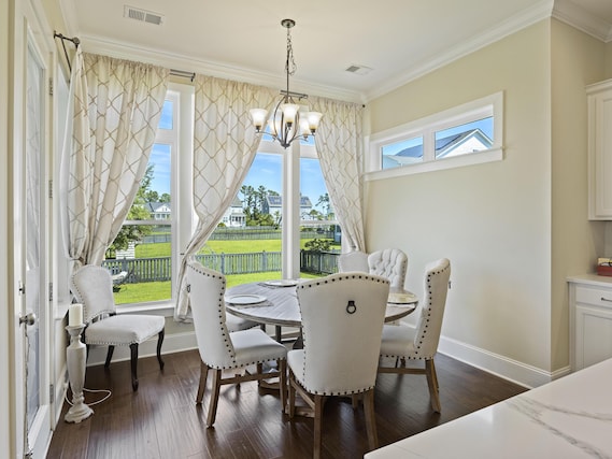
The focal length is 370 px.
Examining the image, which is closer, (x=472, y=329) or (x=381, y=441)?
(x=381, y=441)

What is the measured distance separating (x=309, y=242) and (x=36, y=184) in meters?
3.12

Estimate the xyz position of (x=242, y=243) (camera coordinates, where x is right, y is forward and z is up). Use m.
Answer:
(-0.74, 4.41, -0.16)

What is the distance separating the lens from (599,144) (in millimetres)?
3132

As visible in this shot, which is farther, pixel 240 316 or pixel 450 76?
pixel 450 76

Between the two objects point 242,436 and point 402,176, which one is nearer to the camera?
point 242,436

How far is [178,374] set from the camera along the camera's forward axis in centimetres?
336

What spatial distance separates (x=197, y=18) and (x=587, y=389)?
11.5 ft

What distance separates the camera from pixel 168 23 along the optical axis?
10.6 feet

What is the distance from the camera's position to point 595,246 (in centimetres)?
326

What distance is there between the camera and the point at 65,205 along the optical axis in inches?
128

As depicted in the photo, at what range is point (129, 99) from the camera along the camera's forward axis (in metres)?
3.62

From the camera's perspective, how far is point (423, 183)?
4132mm

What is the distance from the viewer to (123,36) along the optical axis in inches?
136

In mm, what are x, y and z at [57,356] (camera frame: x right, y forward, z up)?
(-1753, 2668, -895)

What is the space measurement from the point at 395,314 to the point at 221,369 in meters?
1.22

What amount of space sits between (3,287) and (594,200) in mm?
4013

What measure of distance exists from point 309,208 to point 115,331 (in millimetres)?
2648

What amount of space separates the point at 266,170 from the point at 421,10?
233cm

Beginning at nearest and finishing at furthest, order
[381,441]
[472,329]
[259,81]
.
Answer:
[381,441]
[472,329]
[259,81]

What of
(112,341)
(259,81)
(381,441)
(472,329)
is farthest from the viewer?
(259,81)

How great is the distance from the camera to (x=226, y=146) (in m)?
4.07

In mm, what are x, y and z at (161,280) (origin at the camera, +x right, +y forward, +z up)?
(-1529, 3997, -536)
